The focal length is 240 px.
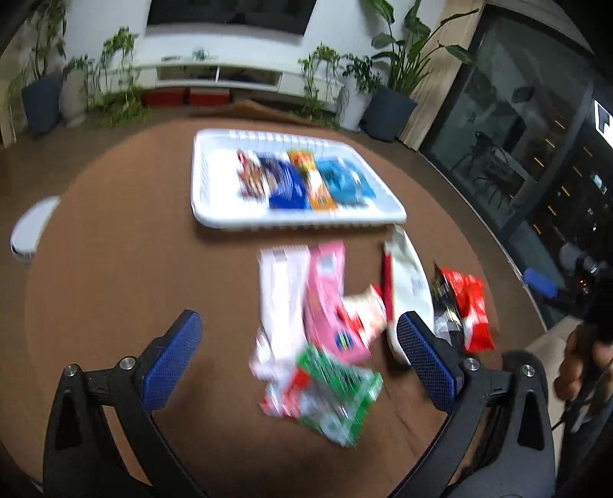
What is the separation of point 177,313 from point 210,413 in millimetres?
93

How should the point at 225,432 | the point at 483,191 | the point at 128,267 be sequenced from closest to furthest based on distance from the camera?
1. the point at 225,432
2. the point at 128,267
3. the point at 483,191

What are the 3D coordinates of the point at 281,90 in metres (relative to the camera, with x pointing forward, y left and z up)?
(1.592, 0.139, 1.231)

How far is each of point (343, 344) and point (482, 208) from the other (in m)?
2.534

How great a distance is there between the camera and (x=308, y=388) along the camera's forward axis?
15.8cm

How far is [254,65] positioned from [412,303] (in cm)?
193.6

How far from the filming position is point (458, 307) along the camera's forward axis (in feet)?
0.691

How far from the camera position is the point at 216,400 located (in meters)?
0.149

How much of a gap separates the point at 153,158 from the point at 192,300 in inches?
10.45

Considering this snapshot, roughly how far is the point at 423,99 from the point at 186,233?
2.573m

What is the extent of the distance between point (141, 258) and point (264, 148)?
0.846 feet

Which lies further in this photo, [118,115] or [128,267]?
[118,115]

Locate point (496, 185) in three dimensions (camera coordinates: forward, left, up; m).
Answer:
(1.781, -2.077, 0.624)

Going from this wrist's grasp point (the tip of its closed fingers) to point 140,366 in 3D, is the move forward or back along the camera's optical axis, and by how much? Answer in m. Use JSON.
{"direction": "back", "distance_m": 0.070}

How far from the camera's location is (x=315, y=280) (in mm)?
206

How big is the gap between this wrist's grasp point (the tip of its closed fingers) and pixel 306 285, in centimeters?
7.6

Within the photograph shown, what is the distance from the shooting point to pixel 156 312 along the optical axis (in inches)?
7.13

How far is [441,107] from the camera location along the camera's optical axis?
1918 millimetres

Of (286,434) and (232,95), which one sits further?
(232,95)

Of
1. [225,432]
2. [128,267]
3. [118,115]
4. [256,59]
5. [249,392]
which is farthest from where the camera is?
[256,59]

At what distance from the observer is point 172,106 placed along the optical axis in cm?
150.8

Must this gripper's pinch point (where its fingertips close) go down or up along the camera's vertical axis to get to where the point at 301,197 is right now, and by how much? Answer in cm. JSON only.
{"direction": "up", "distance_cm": 9.3}

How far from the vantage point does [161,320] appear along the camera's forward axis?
0.178 m

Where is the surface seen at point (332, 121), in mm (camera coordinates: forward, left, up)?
(1908, -307, 1115)

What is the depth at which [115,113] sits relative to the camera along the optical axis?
1178 mm

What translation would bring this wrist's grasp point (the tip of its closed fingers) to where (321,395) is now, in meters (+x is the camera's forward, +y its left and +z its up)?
(0.024, -0.018, -0.080)

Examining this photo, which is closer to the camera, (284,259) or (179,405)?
(179,405)
